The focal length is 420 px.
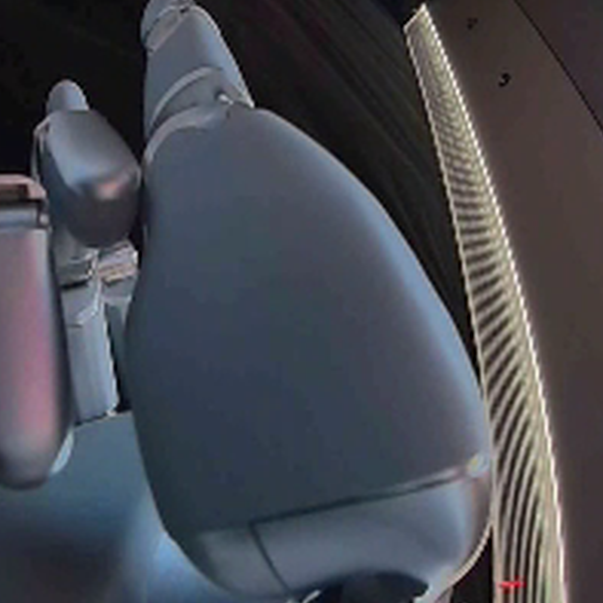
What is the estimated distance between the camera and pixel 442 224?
6.651 ft

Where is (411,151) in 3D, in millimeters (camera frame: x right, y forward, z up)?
(576, 2042, 576)

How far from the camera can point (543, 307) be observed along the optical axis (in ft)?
5.341

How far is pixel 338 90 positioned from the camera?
5.400 feet

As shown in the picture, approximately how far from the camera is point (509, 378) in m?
1.653

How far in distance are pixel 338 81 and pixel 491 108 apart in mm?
1004

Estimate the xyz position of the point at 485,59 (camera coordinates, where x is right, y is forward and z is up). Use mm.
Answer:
(1157, 2223, 1058)

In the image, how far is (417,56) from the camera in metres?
2.648

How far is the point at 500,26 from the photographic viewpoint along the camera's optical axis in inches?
86.63

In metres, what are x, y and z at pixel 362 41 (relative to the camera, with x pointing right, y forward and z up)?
(0.380, 2.072, 1.096)

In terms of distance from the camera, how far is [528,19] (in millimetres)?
2047

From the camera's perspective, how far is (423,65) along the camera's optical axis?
258.7cm

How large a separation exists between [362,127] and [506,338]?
0.939 meters

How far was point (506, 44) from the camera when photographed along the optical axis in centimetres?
213.3
